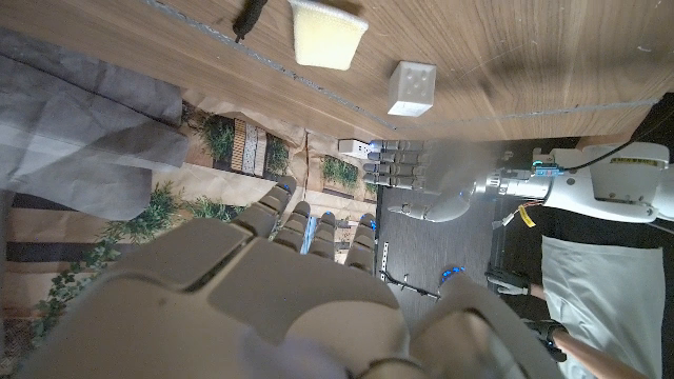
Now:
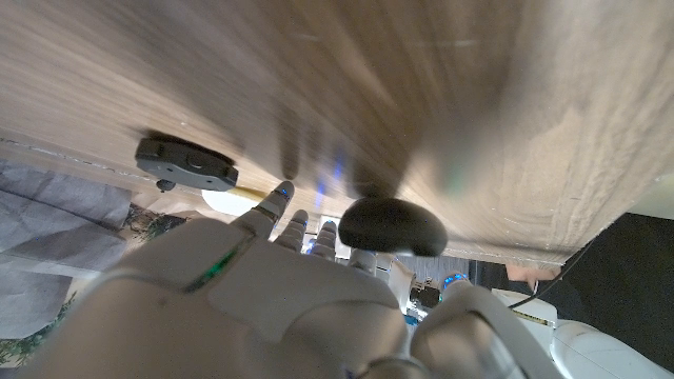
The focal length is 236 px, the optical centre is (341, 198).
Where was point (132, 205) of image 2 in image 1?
[184, 102]
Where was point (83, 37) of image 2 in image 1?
out of view
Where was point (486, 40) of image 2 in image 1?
out of view
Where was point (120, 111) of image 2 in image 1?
out of view
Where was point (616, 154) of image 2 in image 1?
out of view
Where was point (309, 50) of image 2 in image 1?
out of view
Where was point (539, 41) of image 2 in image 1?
out of view
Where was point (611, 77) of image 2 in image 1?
out of view
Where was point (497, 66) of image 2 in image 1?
out of view
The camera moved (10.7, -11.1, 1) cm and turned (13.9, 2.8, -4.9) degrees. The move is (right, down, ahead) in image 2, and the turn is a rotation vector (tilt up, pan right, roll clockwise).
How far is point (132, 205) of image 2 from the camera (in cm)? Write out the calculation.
In image 1: (184, 102)
Lens distortion: small, but non-square pixels can throw off triangulation
Depth ~ 52.5 cm
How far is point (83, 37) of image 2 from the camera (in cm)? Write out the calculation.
In image 1: out of view, so can't triangulate
Depth ~ 7.7 cm
